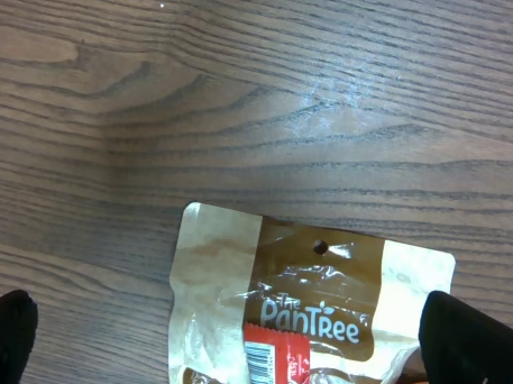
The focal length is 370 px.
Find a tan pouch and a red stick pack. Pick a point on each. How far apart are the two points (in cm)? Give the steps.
Tan pouch: pixel (331, 284), depth: about 19.4 cm
Red stick pack: pixel (277, 349), depth: about 18.2 cm
Offset in the image plane: about 4.2 cm
Depth offset = 19.4 - 18.2 = 1.2 cm
Distance = sqrt(offset in the image plane^2 + depth offset^2) = sqrt(4.2^2 + 1.2^2) = 4.4 cm
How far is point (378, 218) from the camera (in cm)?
20.1
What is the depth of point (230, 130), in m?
0.195
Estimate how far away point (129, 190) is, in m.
0.205
